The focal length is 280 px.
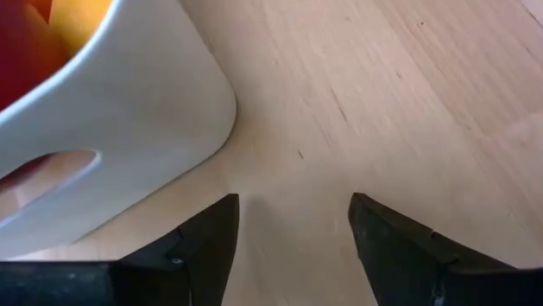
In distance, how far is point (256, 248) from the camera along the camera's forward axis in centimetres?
11.0

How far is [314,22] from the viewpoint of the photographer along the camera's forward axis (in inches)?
4.90

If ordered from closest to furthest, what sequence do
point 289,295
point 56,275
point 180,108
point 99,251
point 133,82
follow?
point 56,275
point 133,82
point 180,108
point 289,295
point 99,251

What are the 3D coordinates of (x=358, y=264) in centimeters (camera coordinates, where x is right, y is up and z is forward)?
(3.2, -4.1, 10.1)

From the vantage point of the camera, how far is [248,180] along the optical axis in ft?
0.38

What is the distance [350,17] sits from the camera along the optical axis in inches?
4.77

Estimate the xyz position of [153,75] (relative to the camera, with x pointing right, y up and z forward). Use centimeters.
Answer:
(-2.8, 1.8, 6.6)

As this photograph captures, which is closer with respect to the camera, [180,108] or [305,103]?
[180,108]

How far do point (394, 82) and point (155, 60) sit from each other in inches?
3.52

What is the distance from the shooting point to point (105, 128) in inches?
2.66

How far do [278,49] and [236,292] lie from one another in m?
0.10

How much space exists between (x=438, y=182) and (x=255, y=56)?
0.09 m

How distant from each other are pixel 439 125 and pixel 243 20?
0.10 meters

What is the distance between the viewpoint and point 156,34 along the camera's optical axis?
2.42 inches

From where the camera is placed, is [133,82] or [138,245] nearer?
[133,82]

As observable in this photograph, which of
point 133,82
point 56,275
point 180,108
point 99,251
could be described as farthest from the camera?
point 99,251

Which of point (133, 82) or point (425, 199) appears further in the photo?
point (425, 199)

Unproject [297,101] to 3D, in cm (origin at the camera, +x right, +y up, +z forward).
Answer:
(1.1, 2.2, 11.9)

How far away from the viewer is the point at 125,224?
125mm

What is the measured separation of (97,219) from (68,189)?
0.04 meters

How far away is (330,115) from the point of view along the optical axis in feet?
0.38

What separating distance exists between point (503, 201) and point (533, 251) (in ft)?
0.06

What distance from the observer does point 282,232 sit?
0.358ft
